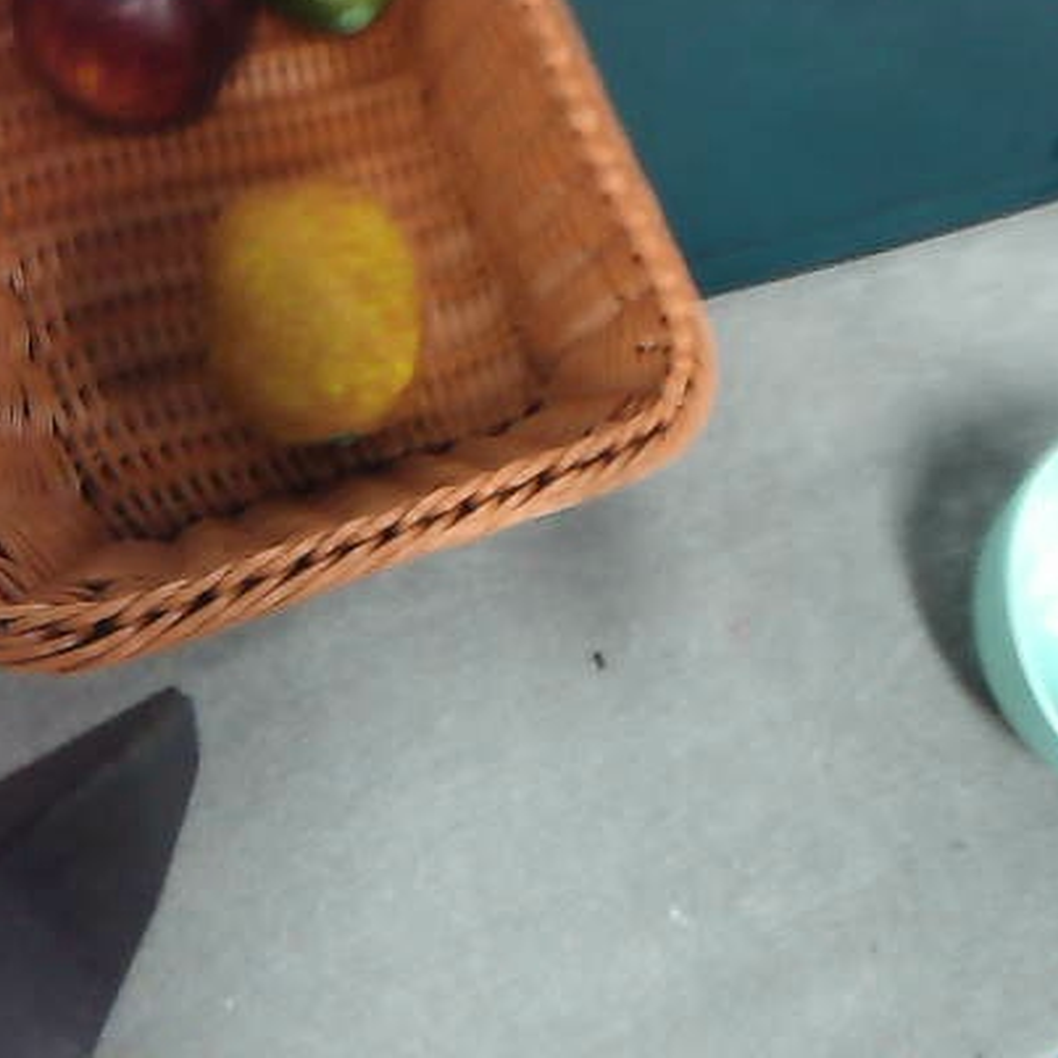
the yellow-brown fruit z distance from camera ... 0.301 meters
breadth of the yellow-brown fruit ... 0.054 meters
